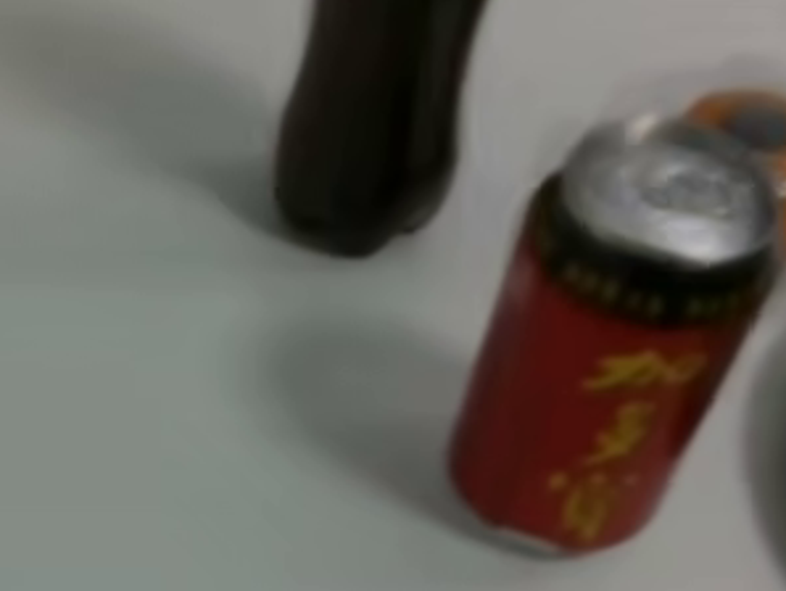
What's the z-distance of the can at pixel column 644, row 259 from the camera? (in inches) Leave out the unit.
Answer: 15.1
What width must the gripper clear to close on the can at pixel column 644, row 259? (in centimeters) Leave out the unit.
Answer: 6.1
